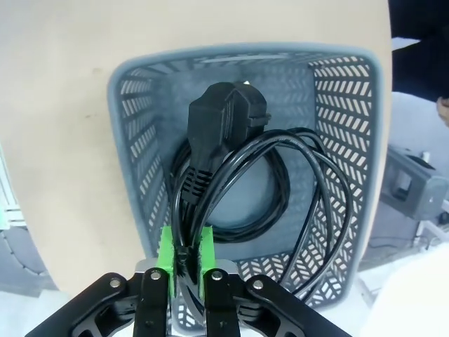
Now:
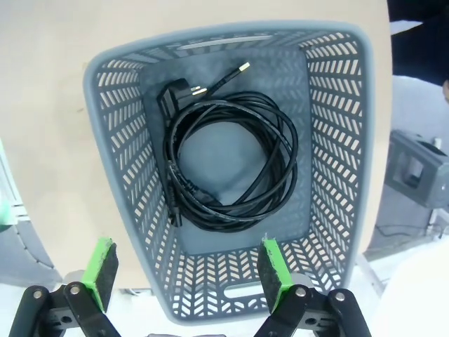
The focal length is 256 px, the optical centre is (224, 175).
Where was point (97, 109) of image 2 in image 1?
[120, 117]
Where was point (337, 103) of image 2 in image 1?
[345, 121]
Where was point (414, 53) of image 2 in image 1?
[409, 71]
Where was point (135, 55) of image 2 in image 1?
[160, 65]
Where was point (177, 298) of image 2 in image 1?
[182, 308]
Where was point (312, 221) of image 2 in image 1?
[312, 233]
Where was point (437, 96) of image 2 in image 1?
[427, 111]
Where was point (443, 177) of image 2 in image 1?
[431, 190]
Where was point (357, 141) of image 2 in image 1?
[364, 158]
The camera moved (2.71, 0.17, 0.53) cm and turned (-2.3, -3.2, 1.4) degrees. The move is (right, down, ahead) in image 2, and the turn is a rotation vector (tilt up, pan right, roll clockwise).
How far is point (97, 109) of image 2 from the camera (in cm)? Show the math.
In image 1: (120, 117)
Lens distortion: too large to triangulate
Depth ≈ 17.1 cm
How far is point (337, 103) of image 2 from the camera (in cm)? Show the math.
In image 1: (345, 121)
Lens distortion: too large to triangulate
Depth ≈ 23.2 cm
